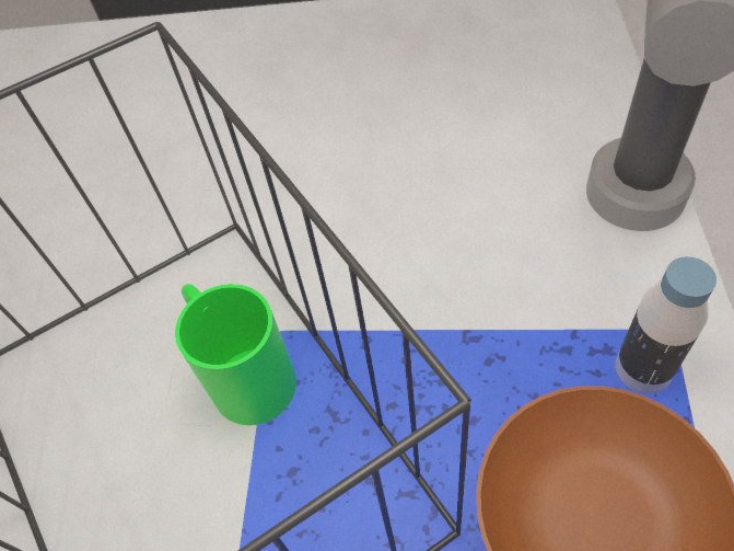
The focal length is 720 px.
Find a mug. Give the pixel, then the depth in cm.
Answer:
(229, 337), 55.1 cm

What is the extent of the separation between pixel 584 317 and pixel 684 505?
0.528ft

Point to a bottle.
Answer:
(666,325)

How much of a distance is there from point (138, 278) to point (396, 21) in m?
0.41

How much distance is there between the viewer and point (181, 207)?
26.47 inches

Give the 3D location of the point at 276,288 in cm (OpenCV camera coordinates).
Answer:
(-7.7, 1.1, 61.1)

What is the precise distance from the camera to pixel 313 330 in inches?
22.27

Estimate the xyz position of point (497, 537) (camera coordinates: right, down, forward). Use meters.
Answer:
(0.084, 0.168, 0.454)

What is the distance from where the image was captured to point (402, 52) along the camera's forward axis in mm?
770

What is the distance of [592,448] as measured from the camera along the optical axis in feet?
1.64

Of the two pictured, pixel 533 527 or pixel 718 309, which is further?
pixel 718 309

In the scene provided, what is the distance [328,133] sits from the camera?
27.98 inches

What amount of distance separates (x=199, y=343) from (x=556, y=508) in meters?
0.28

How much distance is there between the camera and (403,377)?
0.55m

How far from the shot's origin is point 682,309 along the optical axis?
1.455ft

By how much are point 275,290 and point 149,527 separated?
20.9 centimetres

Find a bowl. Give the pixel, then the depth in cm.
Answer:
(609,511), 47.7 cm

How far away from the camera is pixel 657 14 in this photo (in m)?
0.46

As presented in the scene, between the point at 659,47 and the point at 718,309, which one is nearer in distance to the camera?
the point at 659,47
